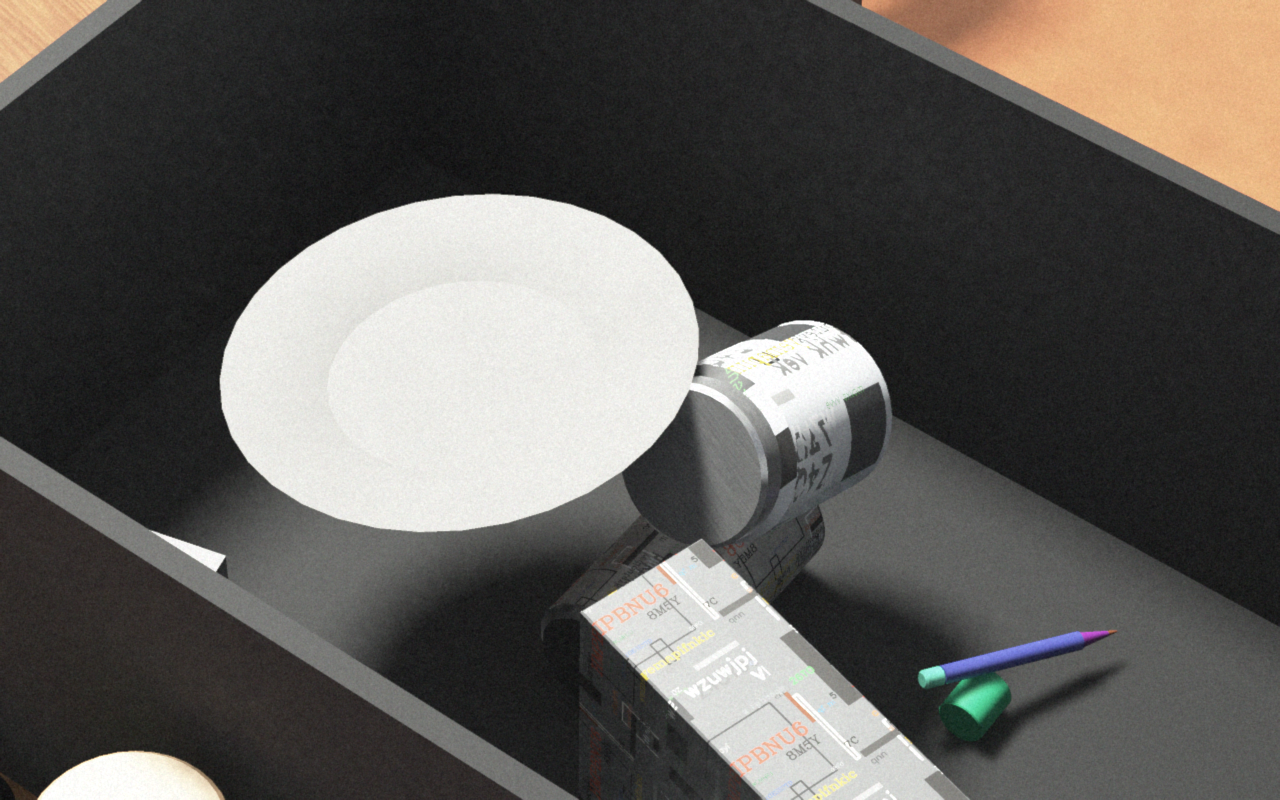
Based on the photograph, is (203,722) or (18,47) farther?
(18,47)

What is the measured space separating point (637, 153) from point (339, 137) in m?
0.15

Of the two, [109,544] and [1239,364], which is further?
[1239,364]

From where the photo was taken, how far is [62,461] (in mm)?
1493

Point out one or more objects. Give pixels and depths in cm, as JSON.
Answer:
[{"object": "jar", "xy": [764, 436], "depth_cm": 129.7}, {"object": "pen", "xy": [1008, 658], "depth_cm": 139.6}]

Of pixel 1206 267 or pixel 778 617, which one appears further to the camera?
pixel 1206 267

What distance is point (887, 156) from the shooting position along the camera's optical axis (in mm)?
1414

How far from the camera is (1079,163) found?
1.34 m

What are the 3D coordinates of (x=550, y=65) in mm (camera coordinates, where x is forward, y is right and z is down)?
(1520, -41, -152)

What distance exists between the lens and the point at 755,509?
51.20 inches

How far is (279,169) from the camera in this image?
153.1 centimetres

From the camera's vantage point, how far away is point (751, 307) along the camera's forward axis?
1538 mm

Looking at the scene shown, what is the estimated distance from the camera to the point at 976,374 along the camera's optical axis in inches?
57.75

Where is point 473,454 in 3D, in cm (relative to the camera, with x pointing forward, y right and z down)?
(130.3, -6.5, 2.1)

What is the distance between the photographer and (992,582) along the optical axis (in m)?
1.46

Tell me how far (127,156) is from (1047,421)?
41.4 centimetres

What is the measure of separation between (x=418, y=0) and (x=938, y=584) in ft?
1.20

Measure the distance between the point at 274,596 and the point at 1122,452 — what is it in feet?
1.22
